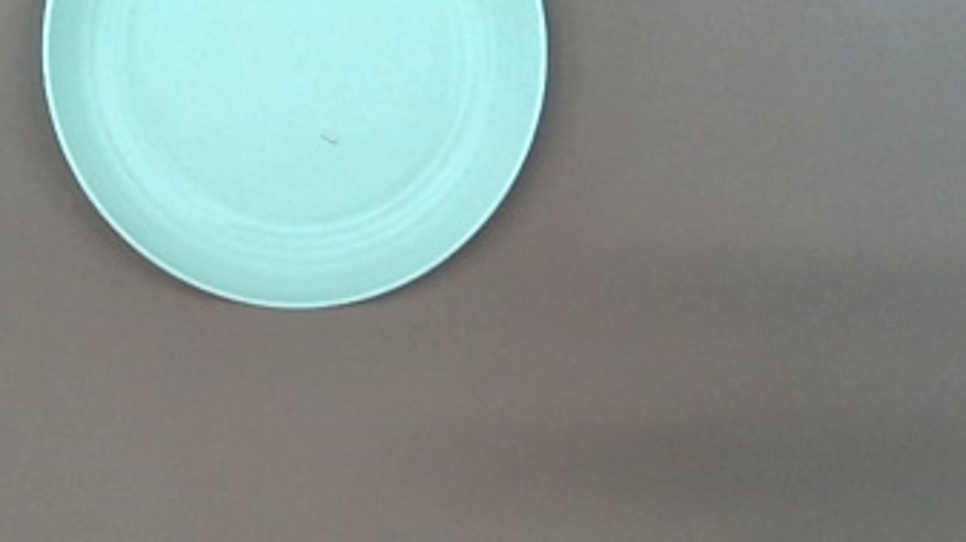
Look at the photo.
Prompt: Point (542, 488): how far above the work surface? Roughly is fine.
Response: About 0 centimetres

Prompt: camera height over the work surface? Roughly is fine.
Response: About 53 centimetres

